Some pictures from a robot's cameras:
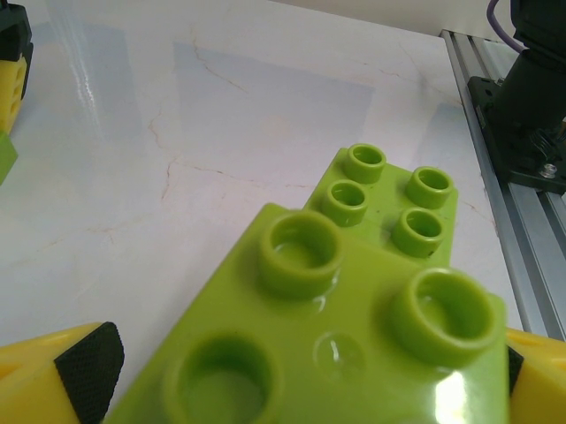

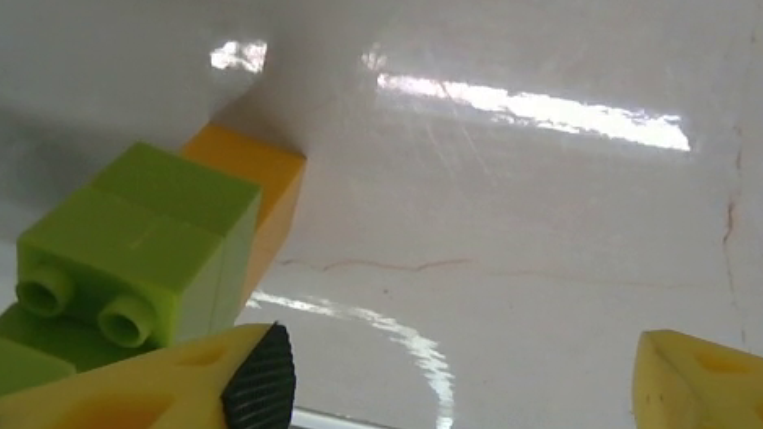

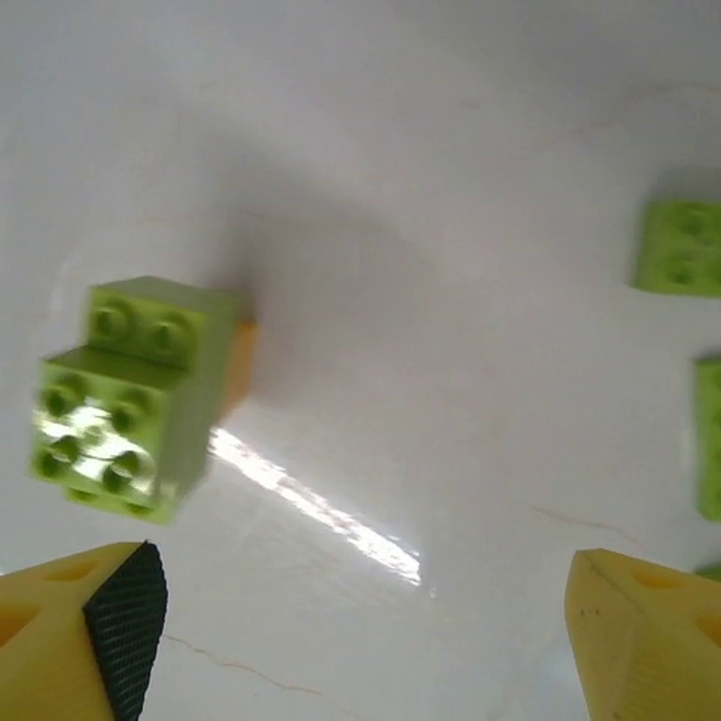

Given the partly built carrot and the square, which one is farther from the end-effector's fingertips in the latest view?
the square
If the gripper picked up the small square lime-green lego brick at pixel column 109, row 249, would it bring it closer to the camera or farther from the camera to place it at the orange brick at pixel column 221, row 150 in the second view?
farther
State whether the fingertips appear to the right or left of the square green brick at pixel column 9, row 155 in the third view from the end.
right
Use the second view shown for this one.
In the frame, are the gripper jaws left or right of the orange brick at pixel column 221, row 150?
right
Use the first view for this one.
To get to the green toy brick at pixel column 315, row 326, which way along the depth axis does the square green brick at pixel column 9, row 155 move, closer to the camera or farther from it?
closer
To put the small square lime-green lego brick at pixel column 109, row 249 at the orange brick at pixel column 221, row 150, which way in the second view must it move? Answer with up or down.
up
